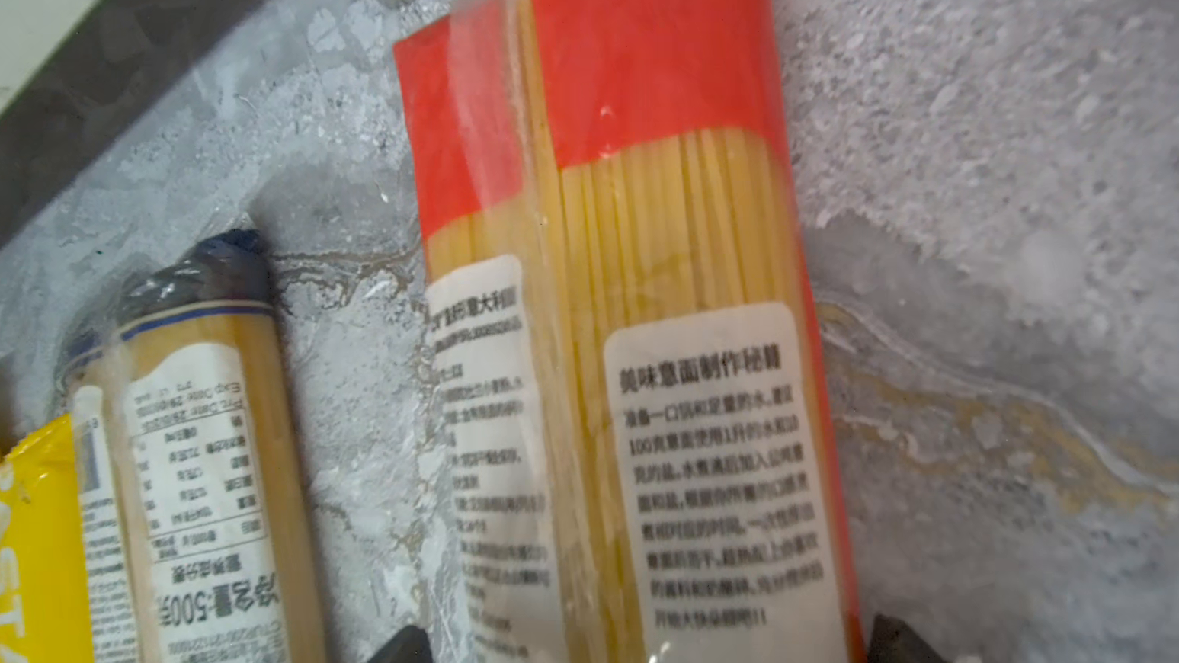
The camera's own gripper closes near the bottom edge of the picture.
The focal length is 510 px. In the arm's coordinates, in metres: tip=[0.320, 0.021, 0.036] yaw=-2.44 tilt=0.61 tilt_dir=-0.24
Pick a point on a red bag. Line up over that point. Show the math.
Red bag: pixel (659, 229)
Going straight down, the gripper lands at: (636, 652)
Error right in the image ~ 0.005 m
Error up in the image ~ 0.073 m
Image right, in the arm's axes = (cos(yaw), sin(yaw)) = (cos(-2.44), sin(-2.44)) = (-0.764, -0.645)
Image up, in the arm's axes = (-sin(yaw), cos(yaw)) = (0.645, -0.764)
Move = error right * image right + error up * image up = 0.005 * (-0.764, -0.645) + 0.073 * (0.645, -0.764) = (0.043, -0.059) m
Goal = tip + move = (0.320, 0.021) + (0.043, -0.059) = (0.363, -0.038) m
Distance to move = sqrt(0.043**2 + (-0.059)**2) = 0.073 m
Lined up to begin with (within 0.02 m)? 0.073 >= 0.02, so no
